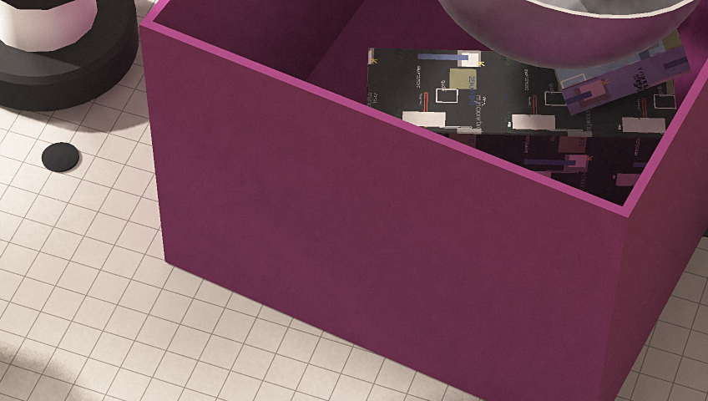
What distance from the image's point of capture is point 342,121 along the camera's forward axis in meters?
1.15

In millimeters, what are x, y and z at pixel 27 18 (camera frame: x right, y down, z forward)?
(-219, -122, 1397)

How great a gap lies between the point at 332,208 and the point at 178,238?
0.15 meters

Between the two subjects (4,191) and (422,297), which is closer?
(422,297)

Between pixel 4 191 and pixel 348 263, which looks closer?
pixel 348 263

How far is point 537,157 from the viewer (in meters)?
1.34

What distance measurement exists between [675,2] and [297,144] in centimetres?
26.9

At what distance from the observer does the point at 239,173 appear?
1.24m

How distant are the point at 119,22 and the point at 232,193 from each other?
236 millimetres

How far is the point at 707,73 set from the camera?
1158 millimetres

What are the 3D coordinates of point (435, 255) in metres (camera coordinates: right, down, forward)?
(0.047, 0.031, 1.200)

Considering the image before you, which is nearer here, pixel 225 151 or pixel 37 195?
pixel 225 151

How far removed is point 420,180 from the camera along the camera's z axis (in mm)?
1156

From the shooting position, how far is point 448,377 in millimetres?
1285

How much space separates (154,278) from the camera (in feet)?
4.41

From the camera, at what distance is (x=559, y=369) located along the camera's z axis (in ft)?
4.01

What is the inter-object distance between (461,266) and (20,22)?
385 mm
